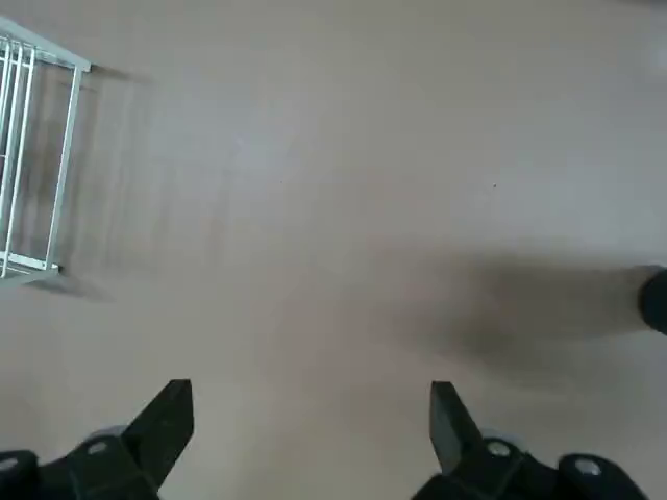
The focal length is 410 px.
| viewer distance to pixel (x=241, y=109) | 57.0 centimetres |
| pixel (x=512, y=428) distance from lens | 60.5 centimetres |
| Euclidean distance pixel (x=241, y=109) to pixel (x=576, y=104) | 46.5 centimetres |
| pixel (x=576, y=104) distance from viewpoint | 55.0 centimetres |
| pixel (x=547, y=99) depth value | 55.1 centimetres |
